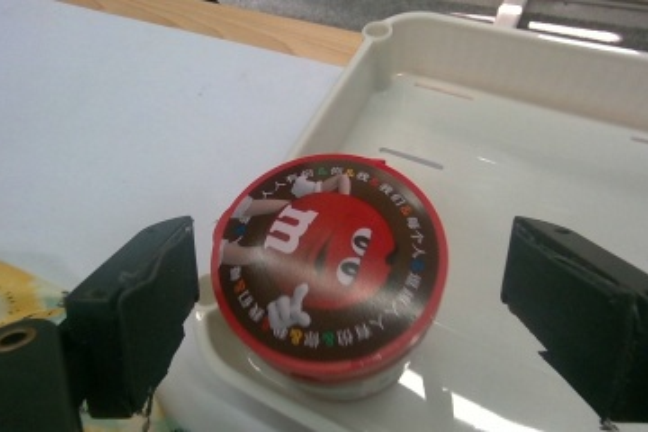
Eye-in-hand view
A gripper closing on the round red candy tin needs an opening of about 3in.
The round red candy tin has a depth from the camera of 5in.
Between the round red candy tin @ [371, 243] and the white tray @ [537, 128], the distance is 6in.
